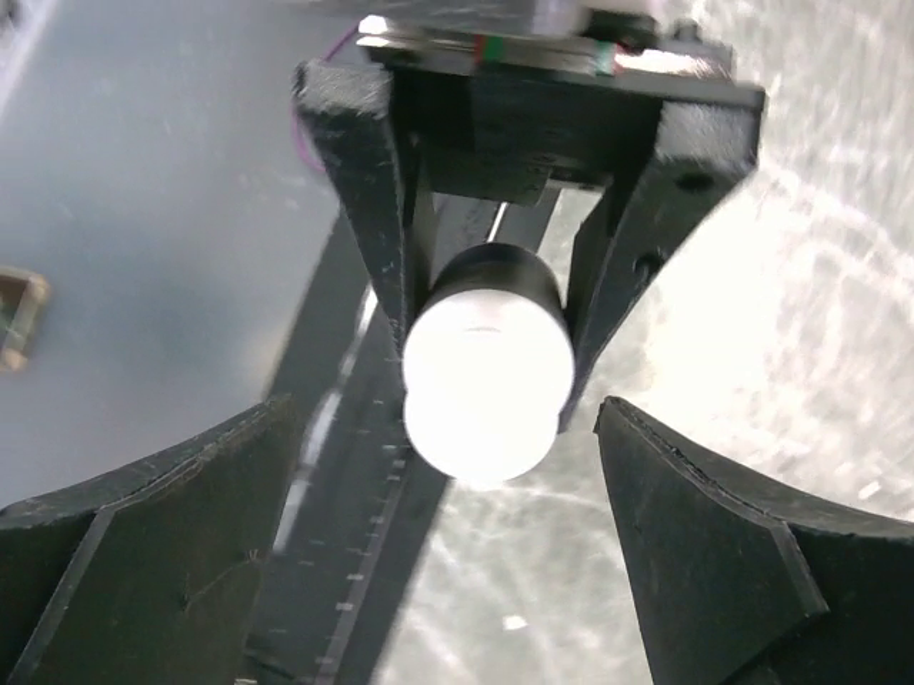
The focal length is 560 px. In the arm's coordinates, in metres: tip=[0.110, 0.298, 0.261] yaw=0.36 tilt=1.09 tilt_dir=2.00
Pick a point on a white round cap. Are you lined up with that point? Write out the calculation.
White round cap: at (487, 356)
Spot straight below the gripper: (447, 409)
Error right in the picture ≈ 0.012 m
Error up in the picture ≈ 0.013 m
Picture right, in the arm's axes = (cos(yaw), sin(yaw)) = (cos(0.36), sin(0.36)) = (0.936, 0.352)
Picture up, in the arm's axes = (-sin(yaw), cos(yaw)) = (-0.352, 0.936)
Move = error right × picture right + error up × picture up = 0.012 × (0.936, 0.352) + 0.013 × (-0.352, 0.936) = (0.007, 0.016) m
New position = tip + move = (0.110, 0.298) + (0.007, 0.016) = (0.117, 0.314) m
Distance to move = √(0.007² + 0.016²) = 0.017 m
Lined up (within 0.02 m)? 0.017 < 0.02, so yes
